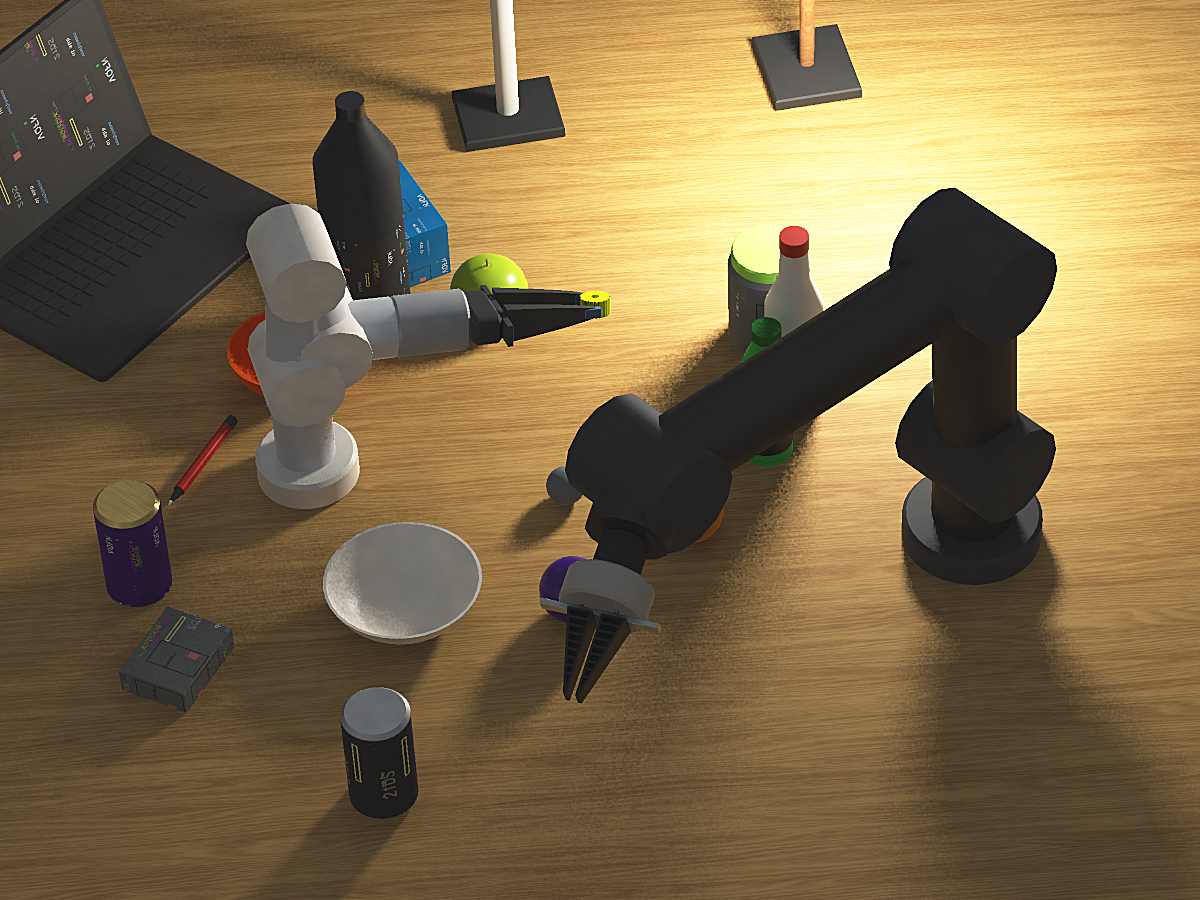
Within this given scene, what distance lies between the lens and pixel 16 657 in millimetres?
4078

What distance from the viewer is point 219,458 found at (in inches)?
167.83

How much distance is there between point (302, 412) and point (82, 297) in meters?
0.418

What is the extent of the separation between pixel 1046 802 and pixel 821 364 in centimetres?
47.1

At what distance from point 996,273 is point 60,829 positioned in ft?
3.369

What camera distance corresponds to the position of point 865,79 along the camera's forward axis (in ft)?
15.265

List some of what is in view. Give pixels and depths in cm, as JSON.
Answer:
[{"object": "bowl", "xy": [402, 582], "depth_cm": 412.6}, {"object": "bottle", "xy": [362, 202], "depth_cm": 421.7}]

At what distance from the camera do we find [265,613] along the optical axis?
13.479ft

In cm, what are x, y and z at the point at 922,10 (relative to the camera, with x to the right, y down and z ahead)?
(36.9, -50.3, 473.5)

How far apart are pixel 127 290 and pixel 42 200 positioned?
160mm

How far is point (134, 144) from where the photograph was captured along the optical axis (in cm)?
459.2

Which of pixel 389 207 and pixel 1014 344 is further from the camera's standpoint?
pixel 389 207

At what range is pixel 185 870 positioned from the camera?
12.733 feet

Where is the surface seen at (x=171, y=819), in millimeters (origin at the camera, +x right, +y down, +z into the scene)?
(-407, 351, 3925)

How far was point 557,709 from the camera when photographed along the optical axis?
4007 mm

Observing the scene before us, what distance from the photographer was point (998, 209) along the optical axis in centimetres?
449.3

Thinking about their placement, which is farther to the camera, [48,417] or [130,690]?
[48,417]
